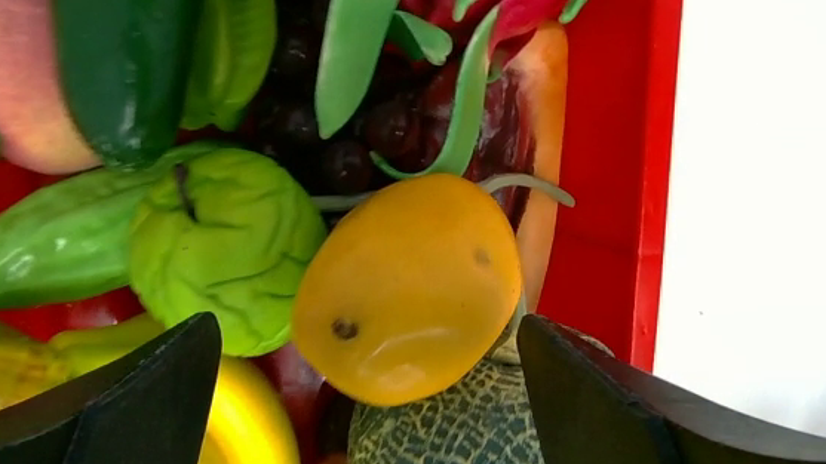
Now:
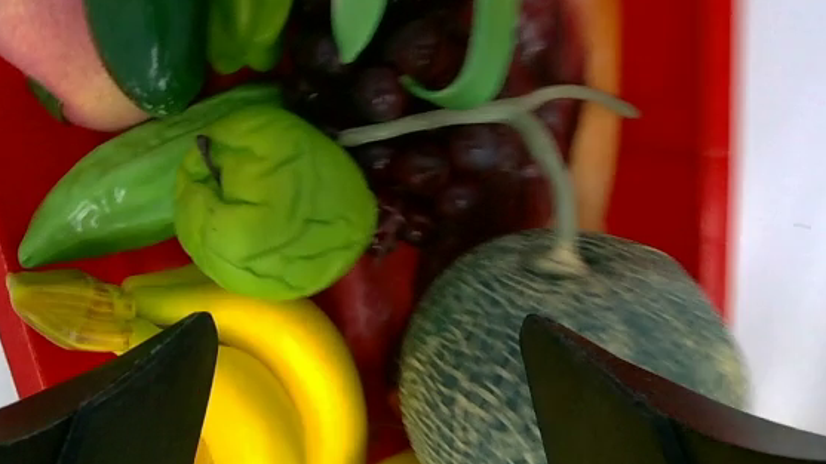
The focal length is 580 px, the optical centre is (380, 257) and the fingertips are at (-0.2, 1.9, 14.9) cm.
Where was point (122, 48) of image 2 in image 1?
[94, 100]
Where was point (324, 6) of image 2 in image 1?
[303, 79]
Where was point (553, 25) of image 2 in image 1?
[506, 118]
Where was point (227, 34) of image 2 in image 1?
[199, 93]
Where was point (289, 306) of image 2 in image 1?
[233, 365]
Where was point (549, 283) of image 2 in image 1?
[502, 372]
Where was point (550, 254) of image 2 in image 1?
[505, 340]
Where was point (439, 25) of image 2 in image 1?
[408, 109]
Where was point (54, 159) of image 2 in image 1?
out of view
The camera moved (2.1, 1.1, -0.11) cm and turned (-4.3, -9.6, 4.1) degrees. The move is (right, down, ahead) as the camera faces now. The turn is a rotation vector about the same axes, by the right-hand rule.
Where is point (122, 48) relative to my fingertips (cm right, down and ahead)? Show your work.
In image 1: (94, 100)
Lens distortion: small
Corrected for the turn = (94, 100) rotated by (4.3, 9.6, -4.1) degrees = (191, 81)
Shift in x = 191 - 122 = 69 px
Pixels from centre = 191 - 380 = -189 px
Depth = (focal length * move right - pixels from centre * move ahead) / shift = (580 * 2.1 - (-189) * (-0.11)) / 69 = (1218 - 20.79) / 69 = 1197.21 / 69 = 17.4 cm
Right of the camera = (x - centre x) * depth / focal length = (122 - 380) * 17.4 / 580 = -7.7 cm
Down from the camera = (y - centre y) * depth / focal length = (48 - 257) * 17.4 / 580 = -6.3 cm
Offset = (right, down, depth) - fingertips = (-7.7, -6.3, 17.4) - (-0.2, 1.9, 14.9) = (-7.5, -8.2, 2.5) cm
Between the fingers? no
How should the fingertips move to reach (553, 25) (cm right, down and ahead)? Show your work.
In image 1: (506, 118)
Lens distortion: small
Corrected for the turn = (506, 118) rotated by (4.3, 9.6, -4.1) degrees = (604, 49)
Shift in x = 604 - 553 = 51 px
Pixels from centre = 604 - 380 = 224 px
Depth = (focal length * move right - pixels from centre * move ahead) / shift = (580 * 2.1 - 224 * (-0.11)) / 51 = (1218 - (-24.64)) / 51 = 1242.64 / 51 = 24.4 cm
Right of the camera = (x - centre x) * depth / focal length = (553 - 380) * 24.4 / 580 = 7.3 cm
Down from the camera = (y - centre y) * depth / focal length = (25 - 257) * 24.4 / 580 = -9.8 cm
Offset = (right, down, depth) - fingertips = (7.3, -9.8, 24.4) - (-0.2, 1.9, 14.9) = (7.5, -11.7, 9.5) cm
Between the fingers? no
